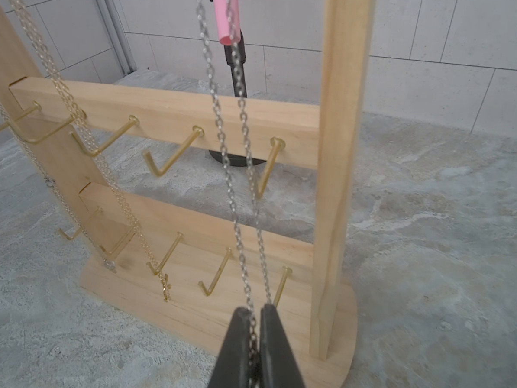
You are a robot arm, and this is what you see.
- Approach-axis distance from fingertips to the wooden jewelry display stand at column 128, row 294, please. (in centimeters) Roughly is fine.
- Approximately 12cm.
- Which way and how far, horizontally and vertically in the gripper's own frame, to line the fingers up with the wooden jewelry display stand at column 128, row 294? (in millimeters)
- 114mm left, 138mm down.
